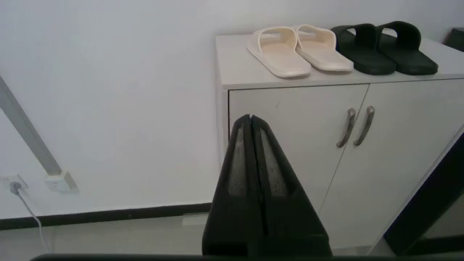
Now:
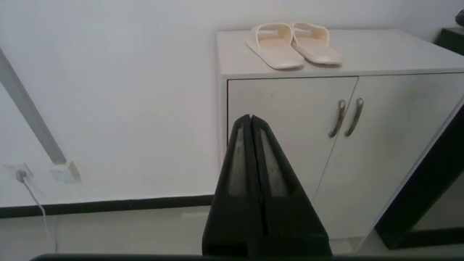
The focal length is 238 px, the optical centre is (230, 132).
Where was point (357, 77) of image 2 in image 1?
[368, 85]
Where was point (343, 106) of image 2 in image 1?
[352, 115]
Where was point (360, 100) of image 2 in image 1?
[371, 108]
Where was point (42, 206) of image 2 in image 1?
[37, 218]
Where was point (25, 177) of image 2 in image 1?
[19, 189]
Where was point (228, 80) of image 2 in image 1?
[229, 90]
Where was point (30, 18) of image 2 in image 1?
[19, 25]
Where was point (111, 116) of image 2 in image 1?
[107, 125]
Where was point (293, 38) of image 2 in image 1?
[298, 42]
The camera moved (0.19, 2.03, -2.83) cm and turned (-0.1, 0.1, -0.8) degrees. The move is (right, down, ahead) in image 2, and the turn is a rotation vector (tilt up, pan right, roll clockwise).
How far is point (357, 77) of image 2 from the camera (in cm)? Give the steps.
Same point in image 1: (368, 85)
Lens distortion: small
Corrected for the turn = (368, 85) rotated by (0.1, -0.1, 0.8) degrees = (368, 87)
Disparity in x = 368 - 357 = 11 px
Pixels from centre = 368 - 230 = 138 px
Depth = (focal length * move right - pixels from centre * move ahead) / disparity = (238 * 0.19 - 138 * (-2.83)) / 11 = (45.22 - (-390.54)) / 11 = 435.76 / 11 = 39.6 cm
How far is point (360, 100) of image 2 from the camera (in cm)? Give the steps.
Same point in image 1: (371, 108)
Lens distortion: small
Corrected for the turn = (371, 108) rotated by (0.1, -0.1, 0.8) degrees = (371, 110)
Disparity in x = 371 - 360 = 11 px
Pixels from centre = 371 - 230 = 141 px
Depth = (focal length * move right - pixels from centre * move ahead) / disparity = (238 * 0.19 - 141 * (-2.83)) / 11 = (45.22 - (-399.03)) / 11 = 444.25 / 11 = 40.4 cm
